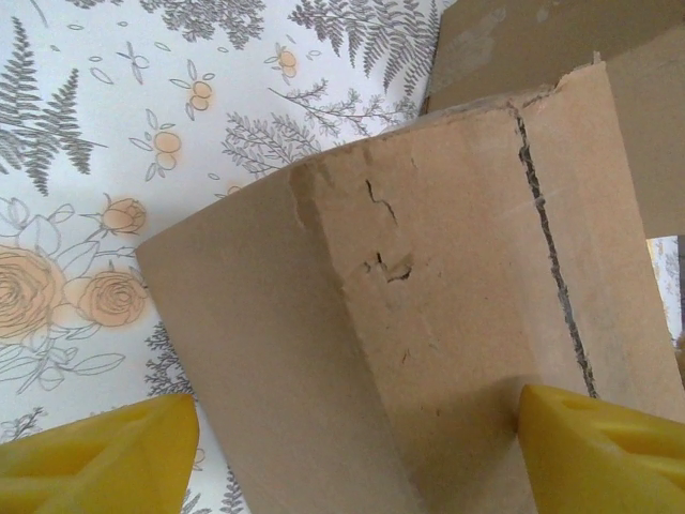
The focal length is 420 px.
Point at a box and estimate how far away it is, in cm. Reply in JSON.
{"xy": [362, 307], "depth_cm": 7.3}
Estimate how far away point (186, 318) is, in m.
0.17
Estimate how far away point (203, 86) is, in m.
0.23
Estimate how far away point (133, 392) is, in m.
0.20
